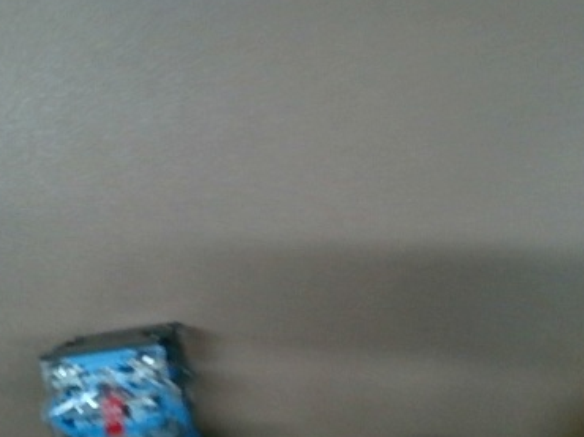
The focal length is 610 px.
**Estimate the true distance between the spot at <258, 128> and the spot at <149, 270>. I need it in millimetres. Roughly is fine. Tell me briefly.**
approx 52 mm

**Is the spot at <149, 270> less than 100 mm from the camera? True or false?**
False.

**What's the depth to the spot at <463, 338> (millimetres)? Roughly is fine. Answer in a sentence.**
It's 180 mm away.

